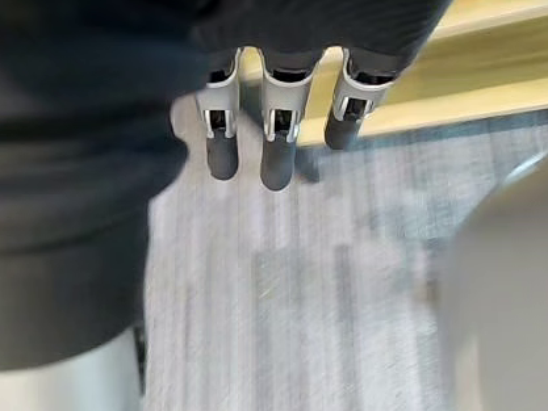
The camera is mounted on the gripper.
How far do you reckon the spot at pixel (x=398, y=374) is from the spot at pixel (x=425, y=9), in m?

The direct distance between the spot at pixel (x=398, y=374) and the spot at pixel (x=425, y=9) works out to 0.558 meters.

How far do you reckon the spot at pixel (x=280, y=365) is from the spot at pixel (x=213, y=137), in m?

The direct distance between the spot at pixel (x=280, y=365) and the spot at pixel (x=213, y=137) works out to 0.525 meters.

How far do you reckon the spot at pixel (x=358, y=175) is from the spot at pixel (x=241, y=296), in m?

The direct distance between the spot at pixel (x=358, y=175) and the spot at pixel (x=241, y=296) works out to 0.262 meters.

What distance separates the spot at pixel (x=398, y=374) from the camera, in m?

The spot at pixel (x=398, y=374) sits 0.544 meters from the camera.

